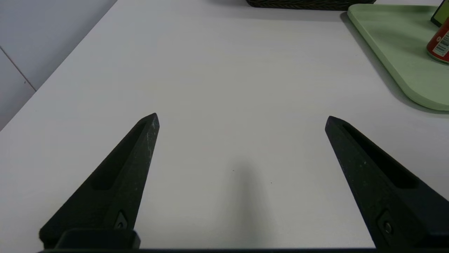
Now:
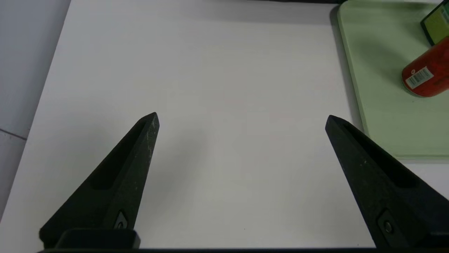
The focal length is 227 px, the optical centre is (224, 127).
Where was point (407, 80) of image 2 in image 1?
[435, 49]
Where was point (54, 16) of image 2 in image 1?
[97, 15]
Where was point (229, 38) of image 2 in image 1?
[248, 28]
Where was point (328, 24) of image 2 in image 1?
[340, 21]
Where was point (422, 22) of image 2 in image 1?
[432, 18]
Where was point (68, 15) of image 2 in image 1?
[109, 14]
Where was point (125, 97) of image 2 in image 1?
[147, 60]
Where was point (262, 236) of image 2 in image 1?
[299, 179]
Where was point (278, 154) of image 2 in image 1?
[307, 104]
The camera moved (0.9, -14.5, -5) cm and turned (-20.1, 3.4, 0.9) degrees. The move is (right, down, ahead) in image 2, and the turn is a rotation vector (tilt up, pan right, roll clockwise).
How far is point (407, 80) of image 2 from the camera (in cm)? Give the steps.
Match in image 1: (435, 49)
Lens distortion: small
Without the rotation = (435, 49) rotated by (20.1, -3.4, -0.9) degrees = (450, -53)
Disparity in y = -53 − 80 = -133 px
Pixels from centre = -53 − 127 = -180 px
Depth = (focal length × move down − pixels from centre × move ahead) / disparity = (227 × (-14.5) − (-180) × (-5)) / (-133) = (-3291.5 − 900) / (-133) = -4191.5 / (-133) = 31.5 cm
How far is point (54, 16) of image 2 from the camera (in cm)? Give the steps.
Match in image 1: (97, 15)
Lens distortion: small
Without the rotation = (97, 15) rotated by (20.1, -3.4, -0.9) degrees = (32, -117)
Disparity in y = -117 − 16 = -133 px
Pixels from centre = -117 − 127 = -244 px
Depth = (focal length × move down − pixels from centre × move ahead) / disparity = (227 × (-14.5) − (-244) × (-5)) / (-133) = (-3291.5 − 1220) / (-133) = -4511.5 / (-133) = 33.9 cm
